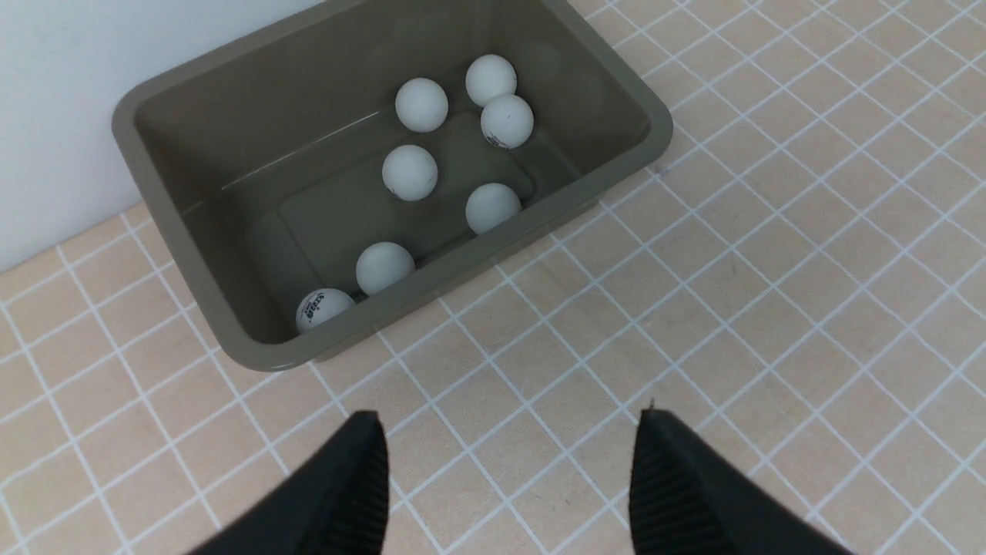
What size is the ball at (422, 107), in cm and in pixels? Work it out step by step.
Actual size ≈ 3.9 cm
Edges: (422, 78), (422, 132)
Size in the image = 132 - 78 = 54 px
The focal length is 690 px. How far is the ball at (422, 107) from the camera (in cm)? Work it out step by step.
Distance = focal length × actual size / size in the image = 690 × 3.9 / 54 = 49.8 cm
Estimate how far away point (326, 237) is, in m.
0.503
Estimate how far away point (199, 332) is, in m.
0.473
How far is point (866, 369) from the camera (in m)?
0.463
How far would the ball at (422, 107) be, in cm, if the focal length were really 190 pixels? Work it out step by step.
Distance = focal length × actual size / size in the image = 190 × 3.9 / 54 = 13.7 cm
